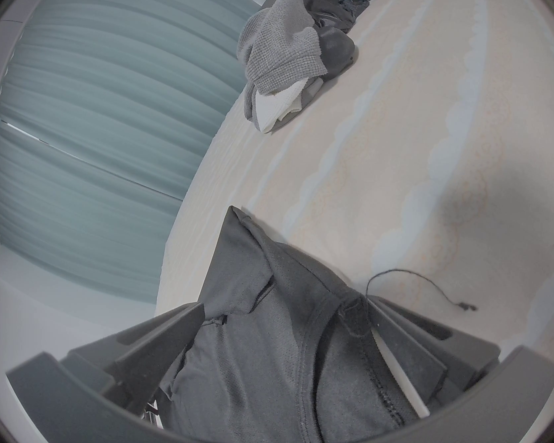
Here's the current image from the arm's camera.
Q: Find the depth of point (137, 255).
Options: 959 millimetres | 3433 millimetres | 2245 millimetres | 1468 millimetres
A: 1468 millimetres
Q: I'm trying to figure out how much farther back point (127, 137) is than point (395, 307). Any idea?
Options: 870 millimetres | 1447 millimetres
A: 870 millimetres
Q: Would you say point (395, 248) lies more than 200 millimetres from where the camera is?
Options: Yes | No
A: No
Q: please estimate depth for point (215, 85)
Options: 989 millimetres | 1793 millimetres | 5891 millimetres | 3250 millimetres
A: 989 millimetres
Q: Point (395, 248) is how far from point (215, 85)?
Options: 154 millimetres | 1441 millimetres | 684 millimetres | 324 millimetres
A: 1441 millimetres
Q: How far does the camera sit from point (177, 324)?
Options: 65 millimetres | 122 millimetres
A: 65 millimetres
